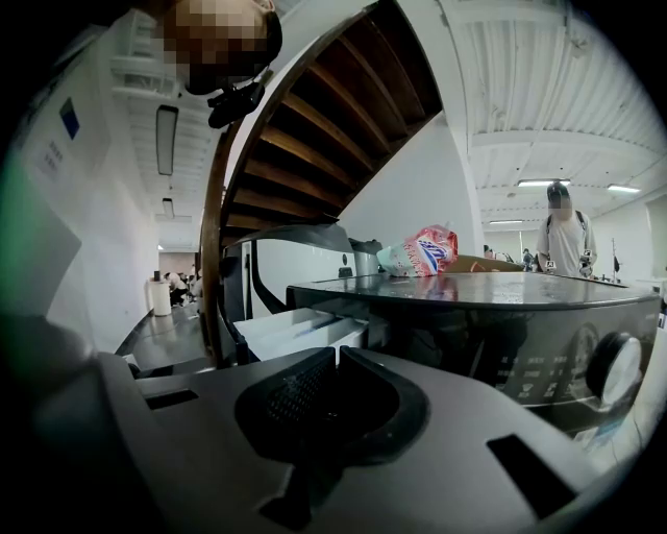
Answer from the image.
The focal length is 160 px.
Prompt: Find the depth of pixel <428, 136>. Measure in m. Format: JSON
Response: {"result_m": 1.33}

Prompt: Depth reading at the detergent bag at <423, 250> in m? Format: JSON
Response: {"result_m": 0.44}

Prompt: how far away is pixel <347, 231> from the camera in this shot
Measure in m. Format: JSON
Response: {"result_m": 1.99}

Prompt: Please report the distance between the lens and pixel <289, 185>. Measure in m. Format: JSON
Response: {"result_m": 1.37}

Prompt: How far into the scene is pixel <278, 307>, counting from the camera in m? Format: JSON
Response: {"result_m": 0.57}

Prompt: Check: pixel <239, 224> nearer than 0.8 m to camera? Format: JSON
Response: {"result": false}

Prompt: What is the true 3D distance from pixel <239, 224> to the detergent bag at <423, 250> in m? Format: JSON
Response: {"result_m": 1.67}

